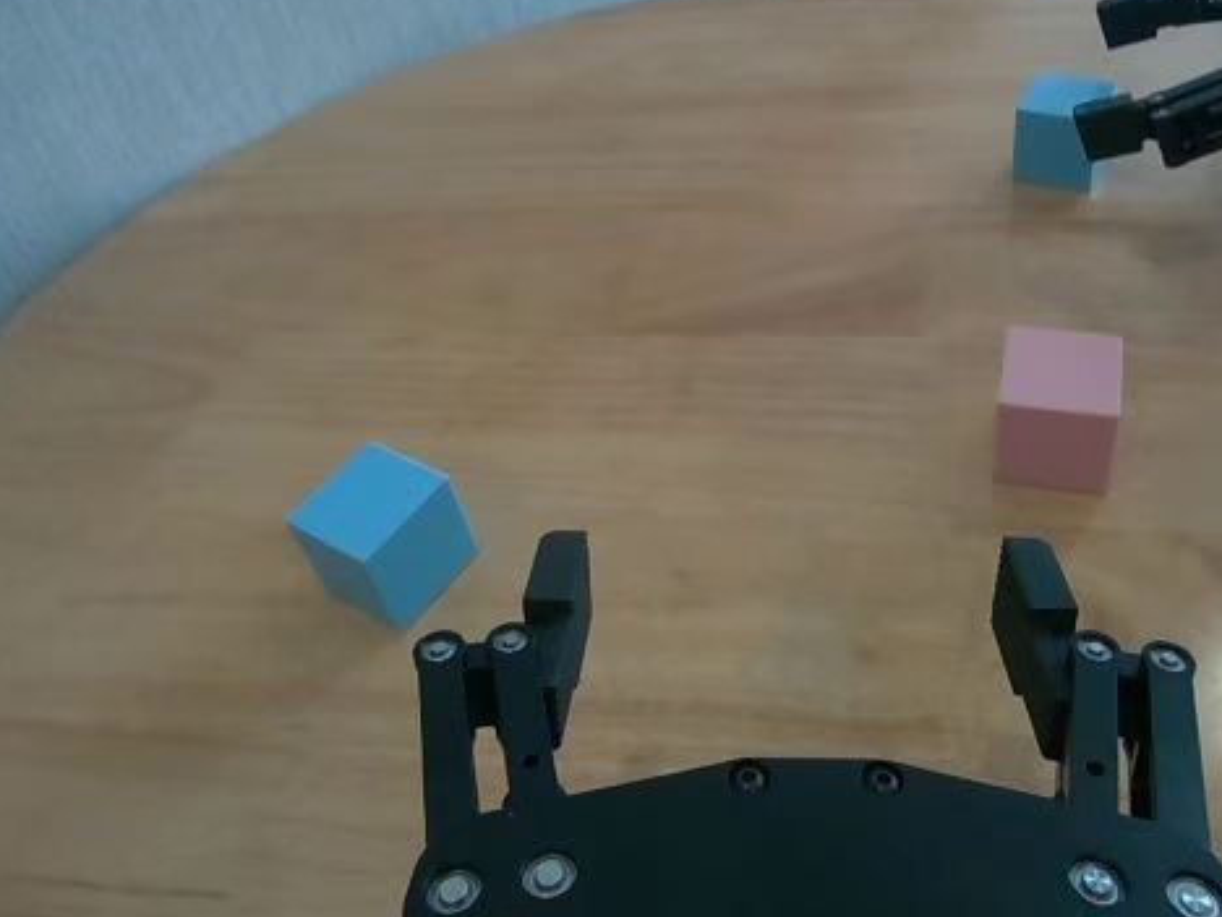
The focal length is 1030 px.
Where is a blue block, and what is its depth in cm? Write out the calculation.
Pixel: (385, 531)
Edges: (330, 589), (443, 477)
Apparent span = √((443 - 330)² + (589 - 477)²) = 159 px
Physical span ≈ 4.2 cm
Depth = focal length × physical span / apparent span = 1030 × 4.2 / 159 = 27.2 cm
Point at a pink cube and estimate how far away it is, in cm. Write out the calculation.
Pixel: (1064, 374)
Edges: (1051, 488), (1068, 332)
Apparent span = √((1068 - 1051)² + (488 - 332)²) = 157 px
Physical span ≈ 4.2 cm
Depth = focal length × physical span / apparent span = 1030 × 4.2 / 157 = 27.6 cm
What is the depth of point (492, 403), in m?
0.328
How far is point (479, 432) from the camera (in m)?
0.317
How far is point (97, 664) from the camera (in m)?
0.264
